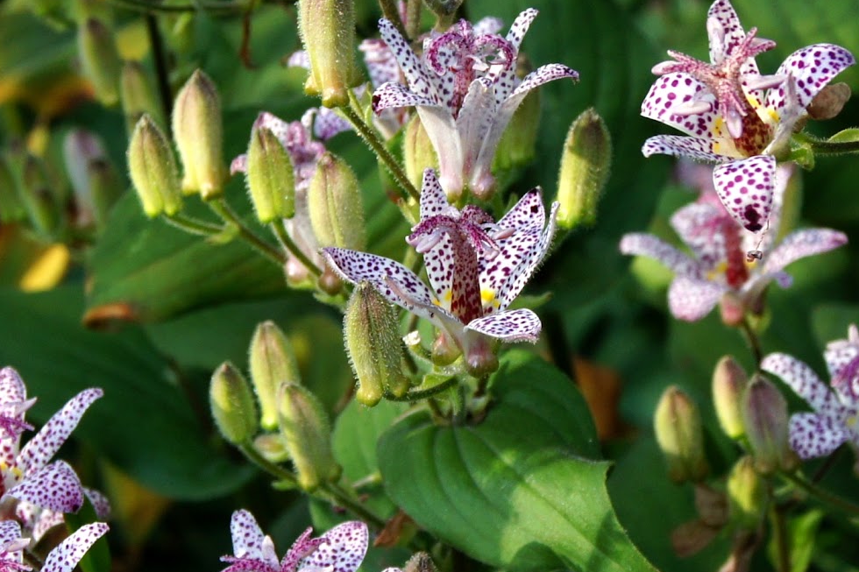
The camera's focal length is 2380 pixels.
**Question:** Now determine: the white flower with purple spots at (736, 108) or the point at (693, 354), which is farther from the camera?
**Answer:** The point at (693, 354)

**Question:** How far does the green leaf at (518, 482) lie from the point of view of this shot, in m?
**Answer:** 0.311 m

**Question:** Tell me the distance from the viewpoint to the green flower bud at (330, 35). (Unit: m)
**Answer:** 0.307 m

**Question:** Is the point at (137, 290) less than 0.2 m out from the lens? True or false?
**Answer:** False

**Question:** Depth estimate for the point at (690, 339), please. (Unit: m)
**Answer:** 0.434 m

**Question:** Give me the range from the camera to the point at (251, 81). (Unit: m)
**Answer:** 0.445 m

